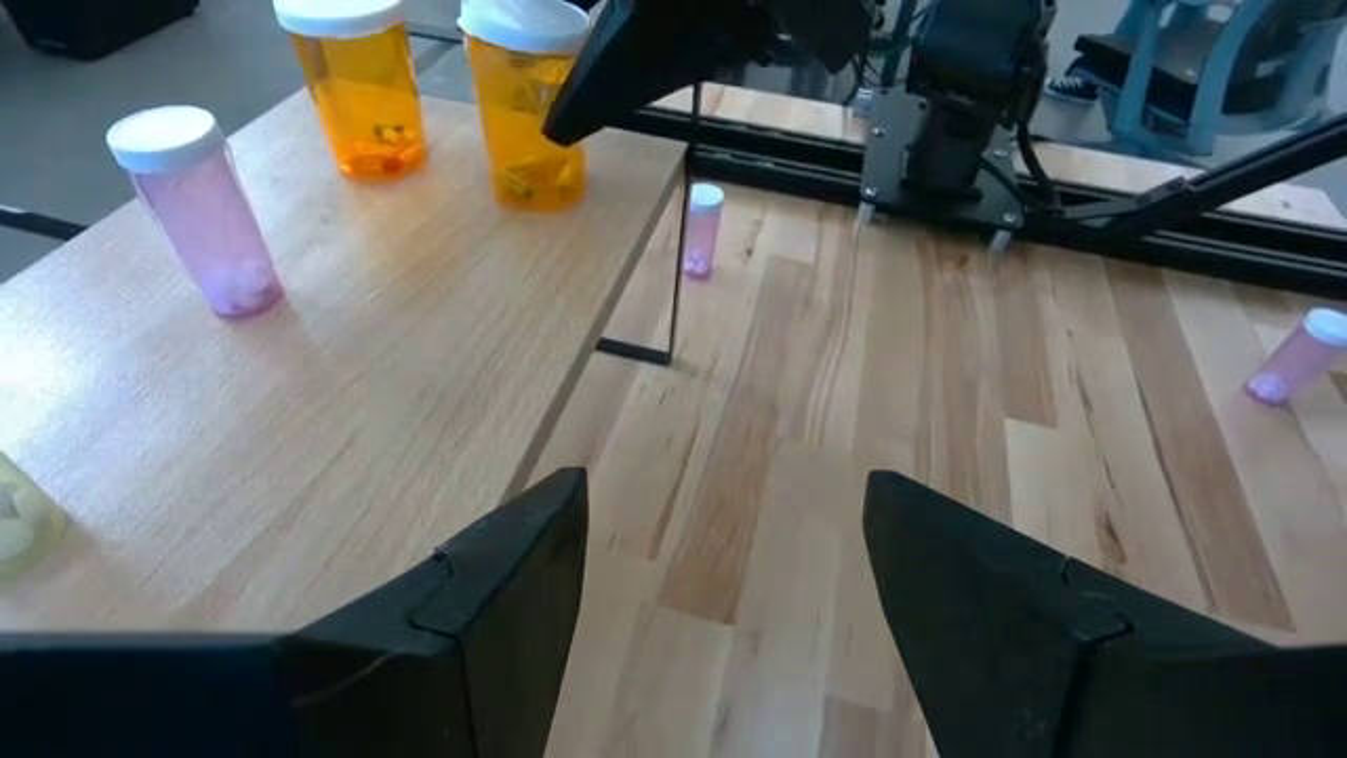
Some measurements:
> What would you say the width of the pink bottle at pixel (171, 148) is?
It's about 0.026 m across.
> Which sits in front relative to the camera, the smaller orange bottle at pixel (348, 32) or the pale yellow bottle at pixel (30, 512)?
The pale yellow bottle is the nearer one.
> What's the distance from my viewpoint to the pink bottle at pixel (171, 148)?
It's about 0.183 m away.
